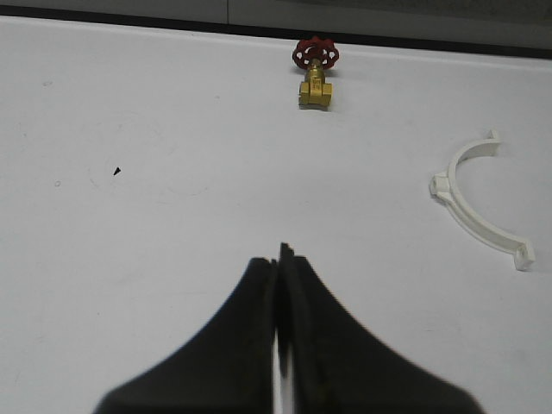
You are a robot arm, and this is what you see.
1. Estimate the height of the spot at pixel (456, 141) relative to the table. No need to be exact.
About 0 cm.
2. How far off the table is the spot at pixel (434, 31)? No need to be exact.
About 2 cm.
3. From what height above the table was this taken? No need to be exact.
About 32 cm.
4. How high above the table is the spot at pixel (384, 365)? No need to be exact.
About 25 cm.
